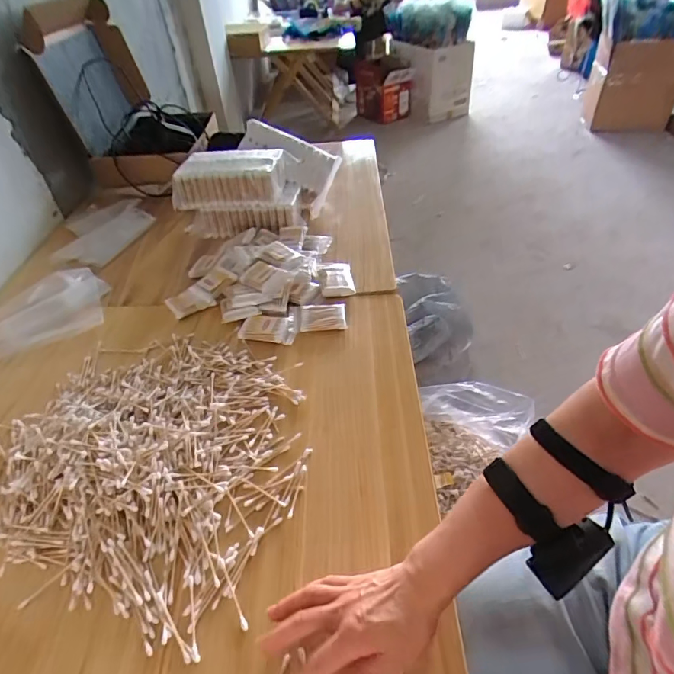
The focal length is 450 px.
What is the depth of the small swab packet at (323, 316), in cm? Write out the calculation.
Edge pixels: (299, 319), (345, 316)
Actual size ≈ 8.3 cm
Size in pixels = √((345 - 299)² + (319 - 316)²) = 46 px
Depth = focal length · actual size / size in pixels = 450 · 8.3 / 46 = 81.2 cm
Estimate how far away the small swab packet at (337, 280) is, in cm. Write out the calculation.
Edge pixels: (318, 280), (353, 280)
Actual size ≈ 6.8 cm
Size in pixels = 353 - 318 = 35 px
Depth = focal length · actual size / size in pixels = 450 · 6.8 / 35 = 87.4 cm
